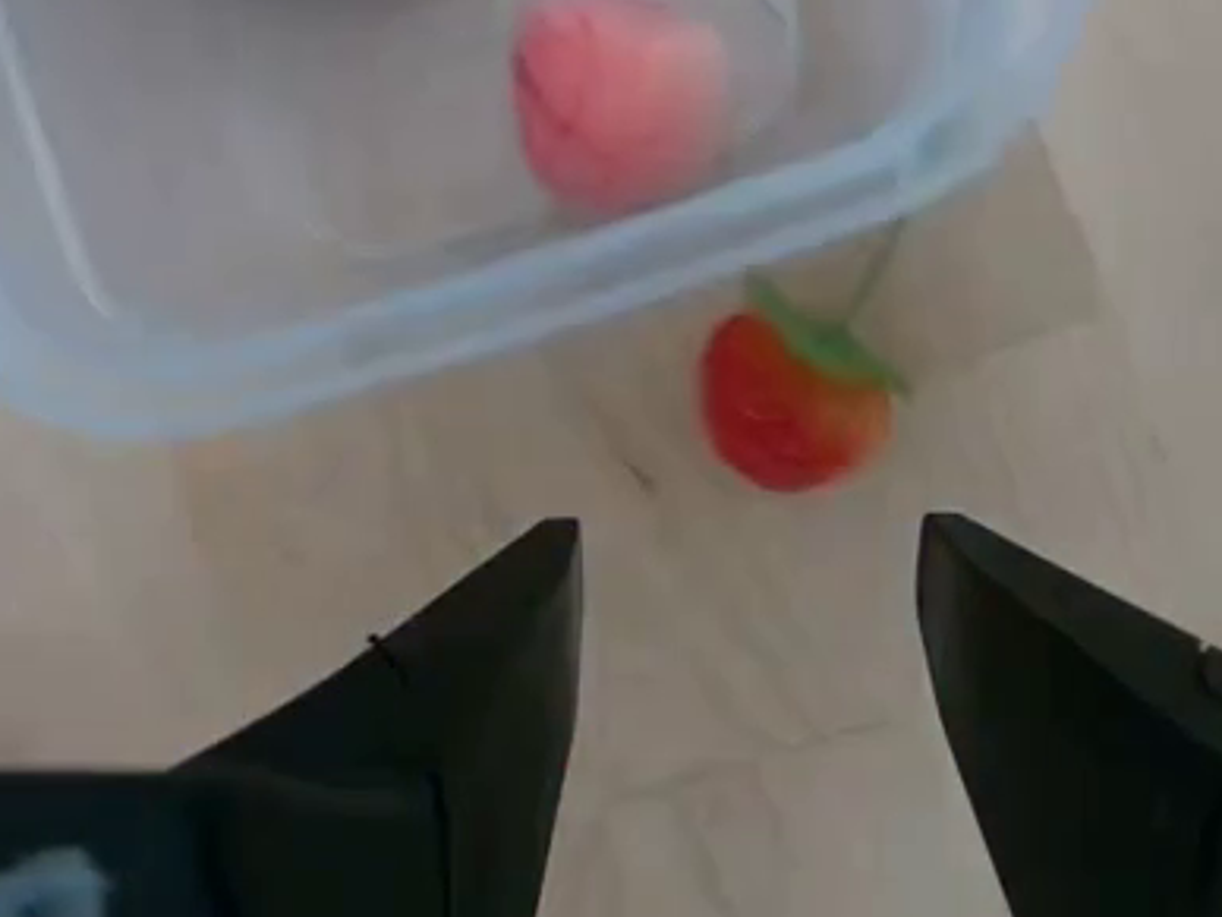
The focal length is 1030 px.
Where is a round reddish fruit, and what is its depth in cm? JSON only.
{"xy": [795, 420], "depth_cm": 13.3}
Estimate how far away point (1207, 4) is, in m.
0.14
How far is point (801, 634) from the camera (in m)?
0.15
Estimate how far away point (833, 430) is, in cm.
13.3
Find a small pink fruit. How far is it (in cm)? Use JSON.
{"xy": [622, 67], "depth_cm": 12.1}
